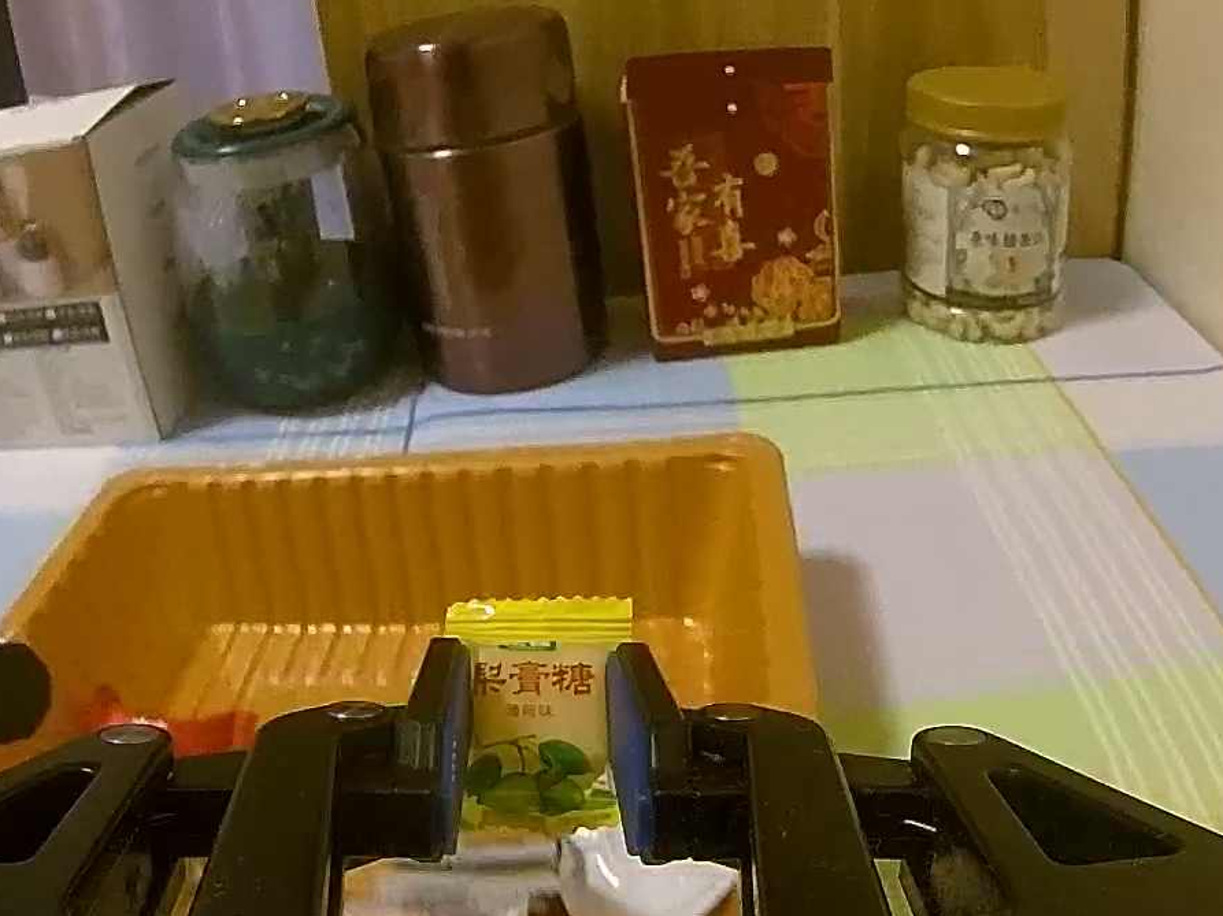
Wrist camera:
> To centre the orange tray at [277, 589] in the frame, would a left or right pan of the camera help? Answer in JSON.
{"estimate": "left"}
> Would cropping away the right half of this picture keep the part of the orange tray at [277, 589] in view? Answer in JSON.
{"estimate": "yes"}
